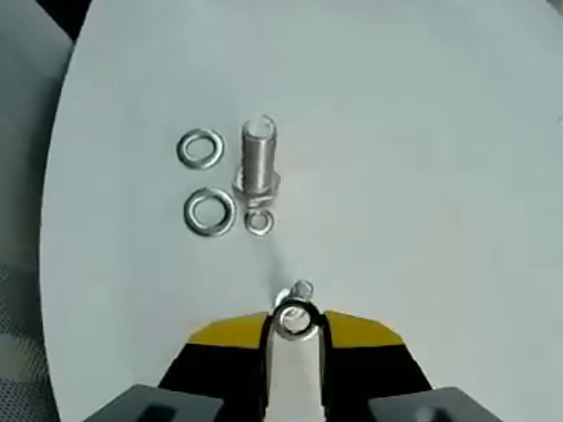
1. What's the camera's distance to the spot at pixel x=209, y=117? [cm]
About 25.3 cm.
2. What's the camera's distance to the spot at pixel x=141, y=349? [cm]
About 17.7 cm.
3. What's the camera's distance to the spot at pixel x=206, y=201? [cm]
About 22.1 cm.
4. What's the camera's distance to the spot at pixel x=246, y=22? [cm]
About 31.6 cm.
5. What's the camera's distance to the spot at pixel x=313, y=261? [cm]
About 21.1 cm.
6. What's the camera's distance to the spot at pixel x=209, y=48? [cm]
About 29.1 cm.
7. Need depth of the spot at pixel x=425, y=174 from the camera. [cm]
Roughly 24.9 cm.
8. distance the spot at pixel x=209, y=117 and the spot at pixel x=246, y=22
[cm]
My estimate is 14.8 cm.
